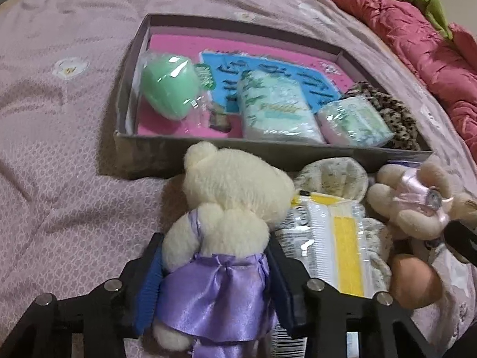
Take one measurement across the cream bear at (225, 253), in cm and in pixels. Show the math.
Real size ≈ 4.5 cm
Edge pixels: (163, 240), (265, 262)
Size in the image = √((265 - 163)² + (262 - 240)²) = 104 px
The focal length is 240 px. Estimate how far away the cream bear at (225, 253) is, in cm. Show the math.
Depth = focal length · real size / size in the image = 240 · 4.5 / 104 = 10.4 cm
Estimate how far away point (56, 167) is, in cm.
12.5
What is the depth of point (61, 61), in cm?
19.2
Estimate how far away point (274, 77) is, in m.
0.185
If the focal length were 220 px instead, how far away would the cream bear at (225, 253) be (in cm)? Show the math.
Depth = focal length · real size / size in the image = 220 · 4.5 / 104 = 9.5 cm
